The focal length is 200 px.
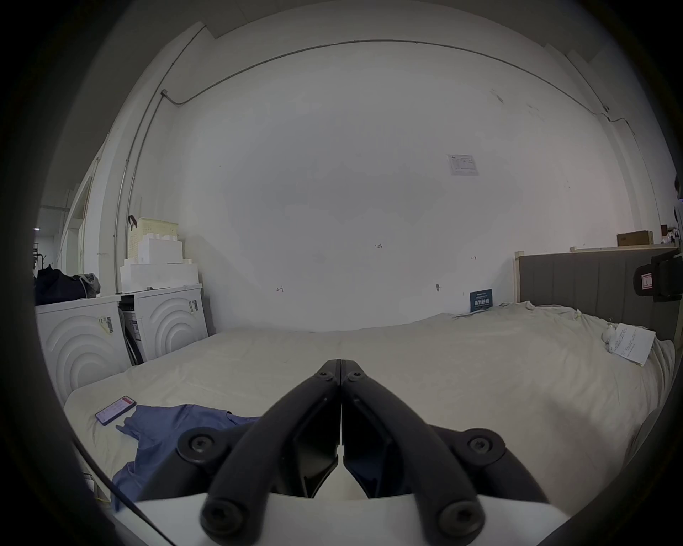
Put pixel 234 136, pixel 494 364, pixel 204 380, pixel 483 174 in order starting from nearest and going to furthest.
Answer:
pixel 494 364 < pixel 204 380 < pixel 483 174 < pixel 234 136

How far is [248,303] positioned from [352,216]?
910 mm

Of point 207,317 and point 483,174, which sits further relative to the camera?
point 207,317

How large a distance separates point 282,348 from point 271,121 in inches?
64.02

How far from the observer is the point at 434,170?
1.122 m

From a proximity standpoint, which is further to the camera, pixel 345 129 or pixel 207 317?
pixel 207 317

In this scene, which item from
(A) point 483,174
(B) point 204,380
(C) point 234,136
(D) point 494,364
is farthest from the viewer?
(C) point 234,136

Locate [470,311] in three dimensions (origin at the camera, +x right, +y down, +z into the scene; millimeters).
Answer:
(832, 249, 1121)

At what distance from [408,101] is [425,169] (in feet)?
2.061

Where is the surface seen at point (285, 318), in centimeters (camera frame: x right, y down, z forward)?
(-37.3, 29.5, 126.3)

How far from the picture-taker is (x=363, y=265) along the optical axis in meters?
1.197

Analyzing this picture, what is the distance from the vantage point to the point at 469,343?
2.148 feet

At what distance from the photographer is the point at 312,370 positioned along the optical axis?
642mm

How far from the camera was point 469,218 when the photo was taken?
1109 millimetres

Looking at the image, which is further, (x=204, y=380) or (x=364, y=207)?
(x=364, y=207)

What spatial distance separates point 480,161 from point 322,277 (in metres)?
1.395

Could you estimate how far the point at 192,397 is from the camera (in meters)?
0.423

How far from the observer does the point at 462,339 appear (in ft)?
2.331

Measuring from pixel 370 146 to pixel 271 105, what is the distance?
38.11 inches

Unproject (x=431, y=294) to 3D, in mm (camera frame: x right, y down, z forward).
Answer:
(544, 128, 1152)

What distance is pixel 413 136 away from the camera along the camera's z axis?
3.690 ft

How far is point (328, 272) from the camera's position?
4.011 feet

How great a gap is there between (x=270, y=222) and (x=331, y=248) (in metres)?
0.451
